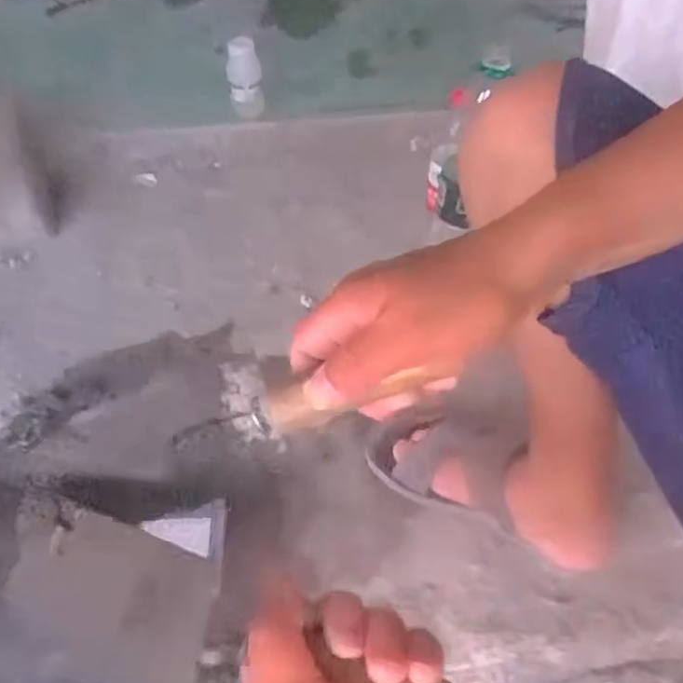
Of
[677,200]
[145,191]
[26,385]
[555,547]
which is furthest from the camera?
[145,191]

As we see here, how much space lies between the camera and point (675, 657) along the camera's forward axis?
0.64m

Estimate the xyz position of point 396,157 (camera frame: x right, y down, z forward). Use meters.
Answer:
(0.099, -0.334, 1.116)

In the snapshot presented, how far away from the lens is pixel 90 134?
1.03 meters

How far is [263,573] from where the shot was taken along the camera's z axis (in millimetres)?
654

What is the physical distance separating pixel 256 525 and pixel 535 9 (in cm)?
128.0

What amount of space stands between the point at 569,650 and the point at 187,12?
4.627 ft

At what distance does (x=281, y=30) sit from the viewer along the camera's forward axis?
1.37 metres

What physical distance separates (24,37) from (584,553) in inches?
61.47

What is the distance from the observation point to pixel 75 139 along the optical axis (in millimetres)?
1030

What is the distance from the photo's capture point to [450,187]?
2.761ft

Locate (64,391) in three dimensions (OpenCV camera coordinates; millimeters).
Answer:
(-349, 63, 781)

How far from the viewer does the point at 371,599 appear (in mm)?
662

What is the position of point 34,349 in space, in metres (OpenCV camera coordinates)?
(-0.416, 0.011, 0.837)

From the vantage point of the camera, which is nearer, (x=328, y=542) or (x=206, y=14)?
(x=328, y=542)

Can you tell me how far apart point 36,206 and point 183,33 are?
69.7 cm

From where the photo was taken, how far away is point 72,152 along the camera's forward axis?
104.1 cm

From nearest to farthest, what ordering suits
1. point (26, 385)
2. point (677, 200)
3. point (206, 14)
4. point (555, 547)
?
point (677, 200) < point (555, 547) < point (26, 385) < point (206, 14)

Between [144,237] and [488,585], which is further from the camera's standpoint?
[144,237]

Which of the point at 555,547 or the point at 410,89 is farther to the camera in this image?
the point at 410,89

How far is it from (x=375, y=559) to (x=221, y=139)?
74.7 centimetres

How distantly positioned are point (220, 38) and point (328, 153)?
0.54m

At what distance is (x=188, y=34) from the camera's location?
1418mm
